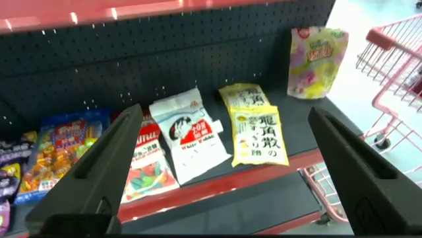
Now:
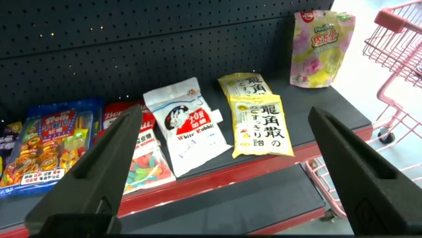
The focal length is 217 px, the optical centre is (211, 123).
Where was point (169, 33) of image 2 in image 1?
[174, 49]
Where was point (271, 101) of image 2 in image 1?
[269, 112]
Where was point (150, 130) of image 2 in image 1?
[156, 140]
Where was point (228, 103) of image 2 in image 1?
[228, 113]
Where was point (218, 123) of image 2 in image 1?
[219, 134]
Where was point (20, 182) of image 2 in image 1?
[37, 189]
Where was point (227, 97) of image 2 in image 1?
[228, 108]
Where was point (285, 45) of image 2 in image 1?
[283, 58]
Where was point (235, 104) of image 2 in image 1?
[234, 114]
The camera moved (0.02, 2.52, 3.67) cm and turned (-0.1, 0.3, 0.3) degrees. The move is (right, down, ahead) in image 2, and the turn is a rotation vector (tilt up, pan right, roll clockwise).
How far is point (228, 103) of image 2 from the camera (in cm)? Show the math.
In image 1: (228, 113)
Lens distortion: small
With the camera's turn undone = (228, 113) rotated by (0.1, -0.3, -0.3) degrees = (227, 113)
Shift in y = 113 - 103 = 10 px
Pixels from centre = 113 - 123 = -10 px
Depth = (focal length * move down - pixels from centre * move ahead) / shift = (217 * 2.52 - (-10) * 3.67) / 10 = (546.84 - (-36.7)) / 10 = 583.54 / 10 = 58.4 cm
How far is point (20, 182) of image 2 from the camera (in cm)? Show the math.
In image 1: (37, 189)
Lens distortion: small
With the camera's turn undone = (37, 189) rotated by (0.1, -0.3, -0.3) degrees = (36, 190)
Shift in x = 36 - 20 = 16 px
Pixels from centre = 36 - 211 = -175 px
Depth = (focal length * move right - pixels from centre * move ahead) / shift = (217 * 0.02 - (-175) * 3.67) / 16 = (4.34 - (-642.25)) / 16 = 646.59 / 16 = 40.4 cm
